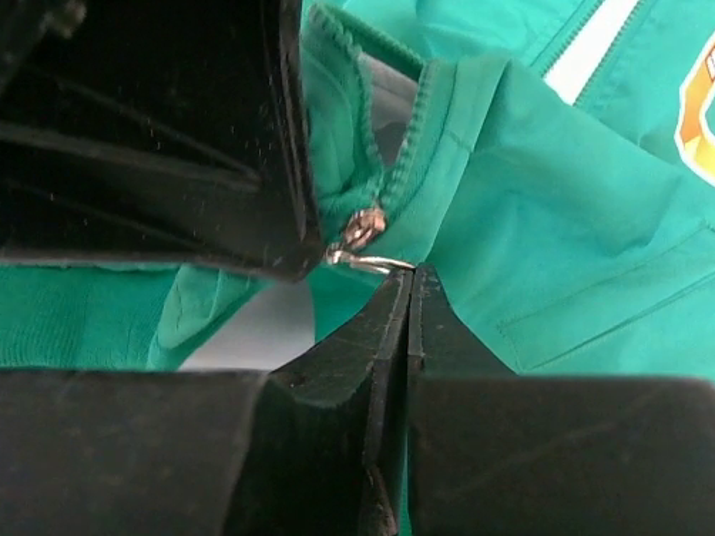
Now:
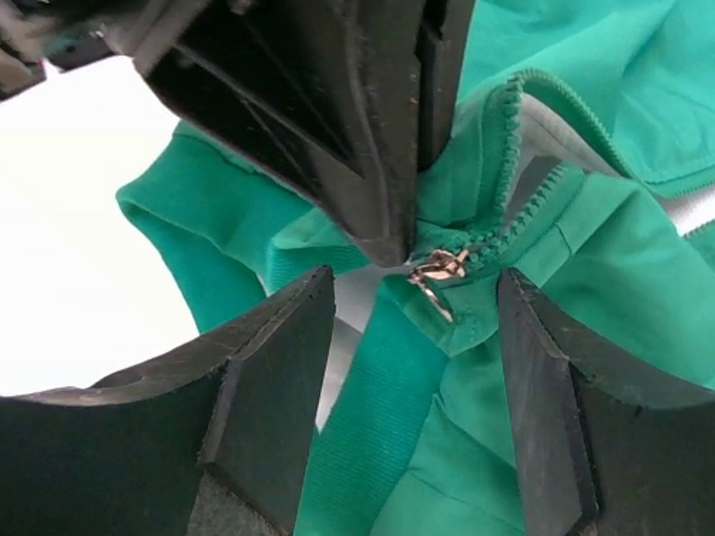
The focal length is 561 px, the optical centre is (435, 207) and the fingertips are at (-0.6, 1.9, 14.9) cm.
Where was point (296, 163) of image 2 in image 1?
[165, 233]
